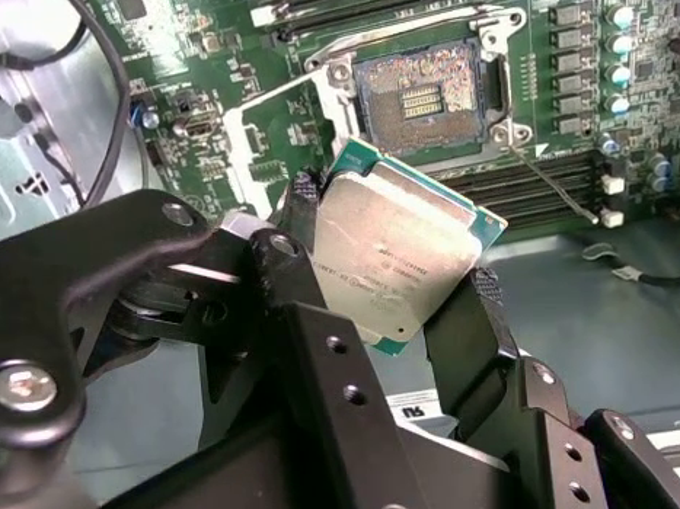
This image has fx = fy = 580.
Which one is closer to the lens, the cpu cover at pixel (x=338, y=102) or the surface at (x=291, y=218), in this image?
The surface at (x=291, y=218)
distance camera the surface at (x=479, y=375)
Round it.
Approximately 5 in
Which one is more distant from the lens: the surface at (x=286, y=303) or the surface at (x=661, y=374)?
The surface at (x=661, y=374)
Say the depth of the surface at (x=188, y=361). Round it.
Approximately 12 in
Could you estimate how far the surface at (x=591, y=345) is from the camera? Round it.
Approximately 10 in
